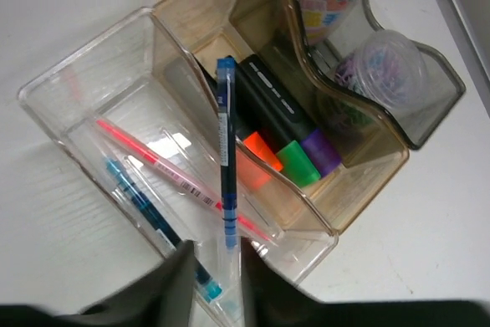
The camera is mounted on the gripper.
Where is the blue pen seen at (226, 64) left-right relative to the gripper fingers, and how far in centimeters? Positive means left.

-0.4

Relative to the gripper, how far over to the left or right is the organiser seen at (113, 85) in centimeters? Use signs: + is left.

7.3

The organiser seen at (113, 85) — depth in centimeters?

22.4

At what distance from the camera does the blue pen seen at (226, 64) appear in centimeters?

18.9

